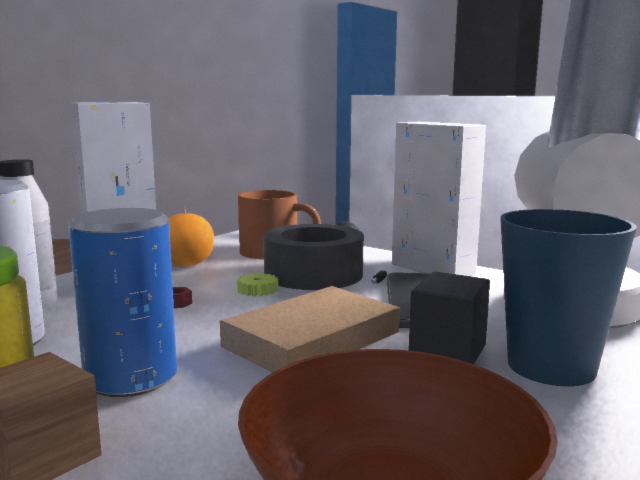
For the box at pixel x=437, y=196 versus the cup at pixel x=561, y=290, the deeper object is the box.
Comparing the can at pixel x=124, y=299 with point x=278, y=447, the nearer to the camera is point x=278, y=447.
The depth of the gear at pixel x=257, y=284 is 24.9 inches.
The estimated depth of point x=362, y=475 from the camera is 13.1 inches.
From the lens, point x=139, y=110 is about 24.3 inches away.
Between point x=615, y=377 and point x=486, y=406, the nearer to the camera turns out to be point x=486, y=406.
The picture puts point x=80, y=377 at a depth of 13.4 inches.
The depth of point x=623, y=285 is 22.0 inches.
